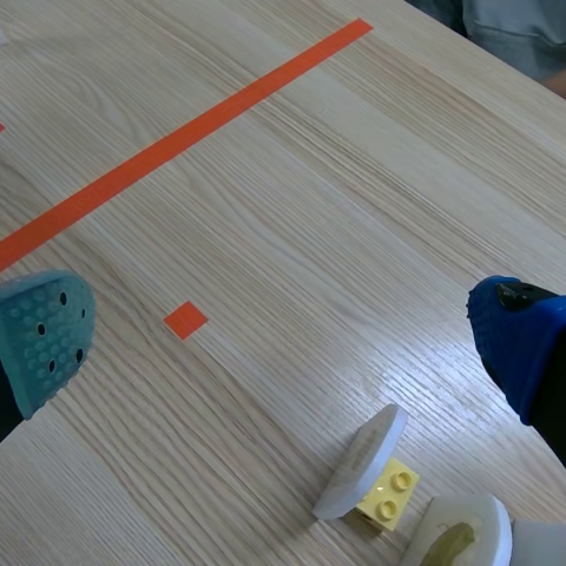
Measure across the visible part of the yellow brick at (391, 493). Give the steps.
Physical size ≈ 3.2 cm
Edges: (372, 521), (409, 469)
Apparent size = √((409 - 372)² + (521 - 469)²) = 64 px
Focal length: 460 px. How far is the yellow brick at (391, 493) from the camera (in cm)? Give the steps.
Distance from the camera = focal length × physical size / apparent size = 460 × 3.2 / 64 = 23.0 cm
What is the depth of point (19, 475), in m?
0.237
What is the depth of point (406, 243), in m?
0.336
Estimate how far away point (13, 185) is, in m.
0.316
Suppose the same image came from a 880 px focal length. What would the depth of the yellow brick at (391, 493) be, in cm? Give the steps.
Distance from the camera = focal length × physical size / apparent size = 880 × 3.2 / 64 = 44.0 cm
